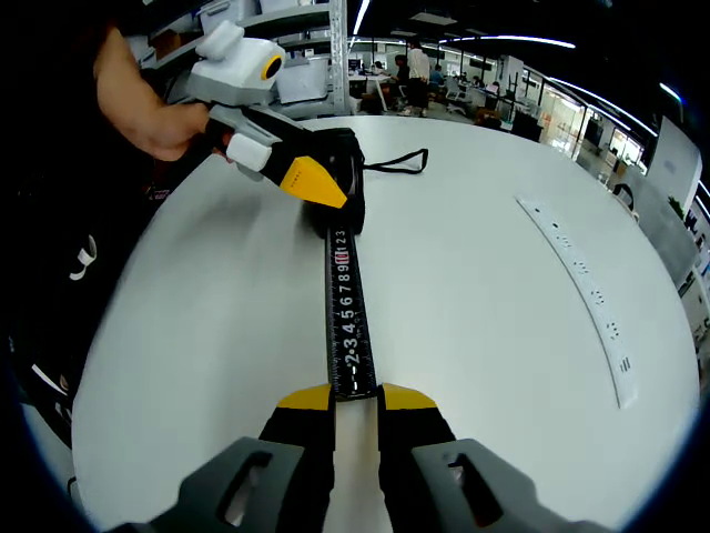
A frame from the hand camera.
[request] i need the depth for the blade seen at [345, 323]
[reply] ~135 millimetres.
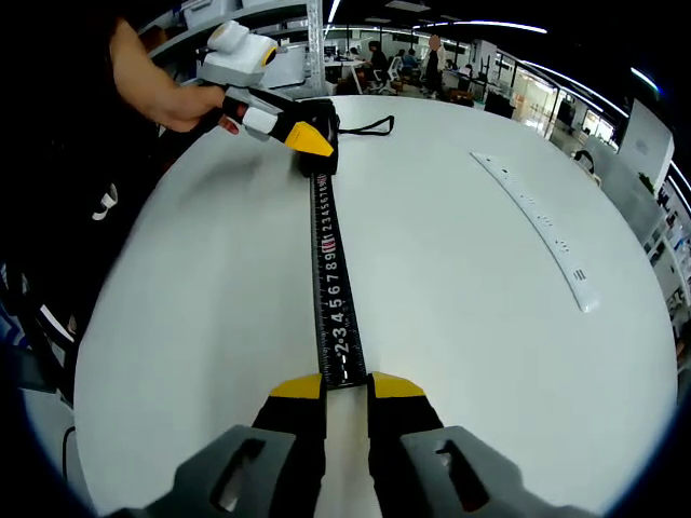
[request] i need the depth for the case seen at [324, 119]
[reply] ~207 millimetres.
